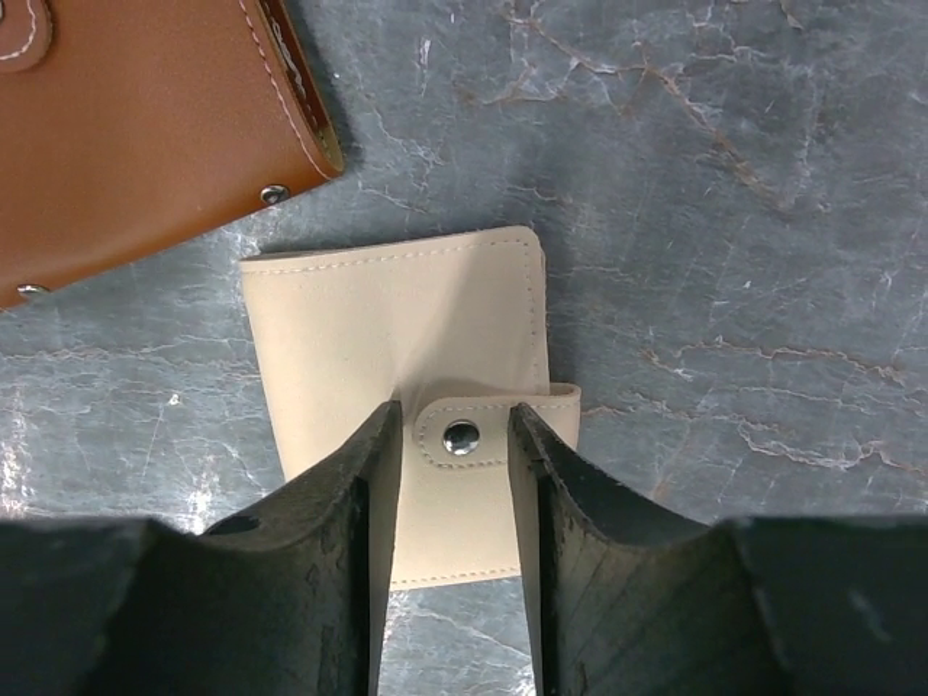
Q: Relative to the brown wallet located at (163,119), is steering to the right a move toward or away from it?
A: Away from.
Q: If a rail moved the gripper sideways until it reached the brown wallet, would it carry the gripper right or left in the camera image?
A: Left.
